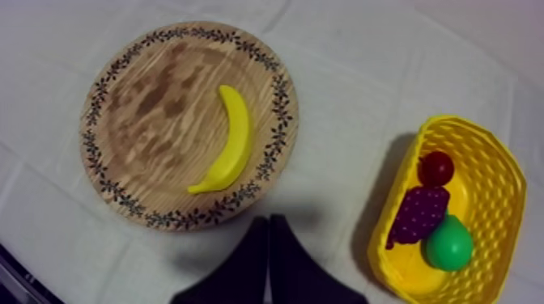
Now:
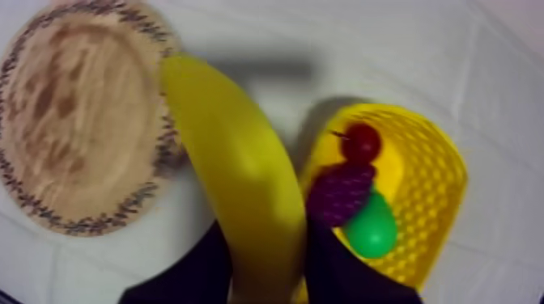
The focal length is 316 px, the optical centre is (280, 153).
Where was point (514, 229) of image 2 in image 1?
out of view
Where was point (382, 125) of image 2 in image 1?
[452, 152]
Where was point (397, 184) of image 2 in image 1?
[464, 211]
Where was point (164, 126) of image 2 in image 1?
[273, 136]
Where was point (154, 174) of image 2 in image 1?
[257, 176]
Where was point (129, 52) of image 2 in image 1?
[244, 74]
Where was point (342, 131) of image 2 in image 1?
[422, 156]
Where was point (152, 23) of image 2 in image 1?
[266, 55]
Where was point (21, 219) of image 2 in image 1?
[92, 207]
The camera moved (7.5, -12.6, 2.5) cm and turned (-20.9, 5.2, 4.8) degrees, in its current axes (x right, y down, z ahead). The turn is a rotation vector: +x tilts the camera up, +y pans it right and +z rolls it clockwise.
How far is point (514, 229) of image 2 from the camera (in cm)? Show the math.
Match in image 1: out of view, so can't triangulate
Estimated depth ≈ 43.4 cm
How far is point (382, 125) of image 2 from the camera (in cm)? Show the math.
Match in image 1: (452, 152)
Lens distortion: too large to triangulate
Estimated depth ≈ 34.7 cm
